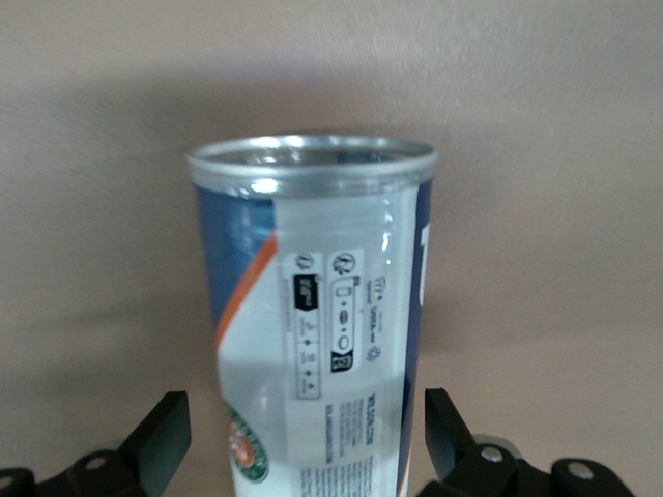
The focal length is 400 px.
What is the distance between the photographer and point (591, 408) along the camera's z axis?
21.3 centimetres

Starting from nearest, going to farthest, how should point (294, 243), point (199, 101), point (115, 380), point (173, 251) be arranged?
point (294, 243)
point (199, 101)
point (173, 251)
point (115, 380)

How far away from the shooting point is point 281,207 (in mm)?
97

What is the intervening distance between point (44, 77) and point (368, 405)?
163 millimetres

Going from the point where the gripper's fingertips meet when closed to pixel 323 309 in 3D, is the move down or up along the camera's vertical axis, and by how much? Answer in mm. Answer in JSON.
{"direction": "up", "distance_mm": 44}

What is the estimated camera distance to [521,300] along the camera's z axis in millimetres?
187

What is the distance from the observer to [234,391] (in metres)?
0.12

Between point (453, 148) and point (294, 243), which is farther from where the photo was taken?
point (453, 148)

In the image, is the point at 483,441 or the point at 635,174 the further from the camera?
the point at 483,441

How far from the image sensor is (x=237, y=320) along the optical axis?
0.11 meters

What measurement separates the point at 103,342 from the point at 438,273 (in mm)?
159

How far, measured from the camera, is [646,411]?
215 millimetres

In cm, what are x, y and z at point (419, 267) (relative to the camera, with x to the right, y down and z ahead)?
(2.5, 0.5, 11.9)

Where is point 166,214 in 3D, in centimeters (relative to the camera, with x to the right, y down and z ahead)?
(-7.0, -1.5, 16.6)

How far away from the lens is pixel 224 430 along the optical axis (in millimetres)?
210

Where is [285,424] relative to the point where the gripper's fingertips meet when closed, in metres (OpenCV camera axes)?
(-0.004, -0.008, -0.044)

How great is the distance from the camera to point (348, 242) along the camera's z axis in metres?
0.10

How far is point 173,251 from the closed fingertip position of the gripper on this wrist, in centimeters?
8.4

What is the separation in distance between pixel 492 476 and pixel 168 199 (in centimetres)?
14.7

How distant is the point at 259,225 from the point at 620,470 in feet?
0.86

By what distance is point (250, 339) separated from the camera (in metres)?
0.11

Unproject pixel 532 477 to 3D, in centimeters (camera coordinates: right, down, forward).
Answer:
(5.1, 5.8, 10.1)

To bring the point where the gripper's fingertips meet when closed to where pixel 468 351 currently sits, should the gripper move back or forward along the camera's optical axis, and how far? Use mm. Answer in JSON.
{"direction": "forward", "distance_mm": 33}

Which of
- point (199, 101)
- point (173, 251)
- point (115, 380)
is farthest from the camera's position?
point (115, 380)

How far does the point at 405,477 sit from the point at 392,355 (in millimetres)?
64

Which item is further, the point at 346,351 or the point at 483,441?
the point at 483,441

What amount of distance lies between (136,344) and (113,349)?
0.46 inches
